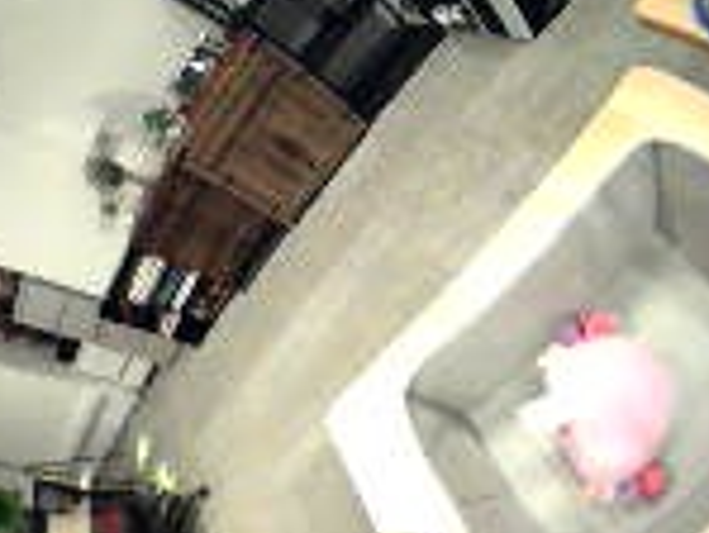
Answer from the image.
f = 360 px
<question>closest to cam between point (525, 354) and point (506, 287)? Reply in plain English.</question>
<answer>Of point (525, 354) and point (506, 287), nearest the camera position is point (506, 287).</answer>
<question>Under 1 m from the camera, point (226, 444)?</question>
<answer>No</answer>
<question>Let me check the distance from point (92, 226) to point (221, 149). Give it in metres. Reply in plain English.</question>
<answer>From point (92, 226) to point (221, 149) it is 0.96 m.</answer>
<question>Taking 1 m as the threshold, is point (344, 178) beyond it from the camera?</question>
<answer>Yes</answer>
